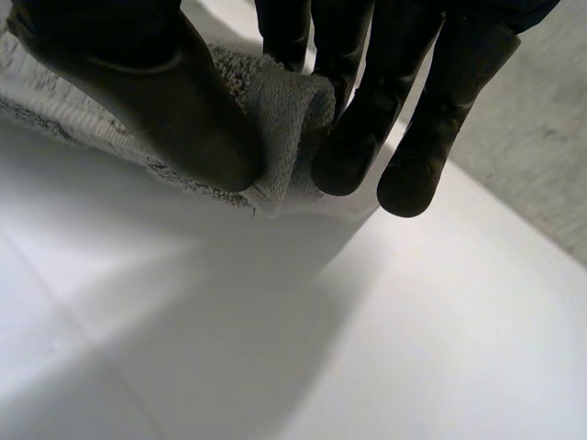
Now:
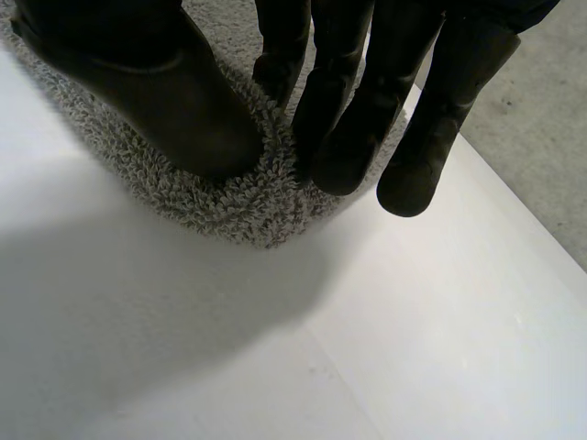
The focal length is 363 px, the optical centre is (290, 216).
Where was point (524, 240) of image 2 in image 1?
[449, 196]
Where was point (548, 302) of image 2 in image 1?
[478, 252]
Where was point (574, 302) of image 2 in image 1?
[508, 249]
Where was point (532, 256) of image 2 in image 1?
[458, 210]
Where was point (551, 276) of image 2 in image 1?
[481, 227]
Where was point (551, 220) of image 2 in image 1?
[481, 173]
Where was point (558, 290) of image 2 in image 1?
[489, 239]
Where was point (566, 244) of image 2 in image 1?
[499, 194]
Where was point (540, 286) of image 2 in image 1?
[468, 238]
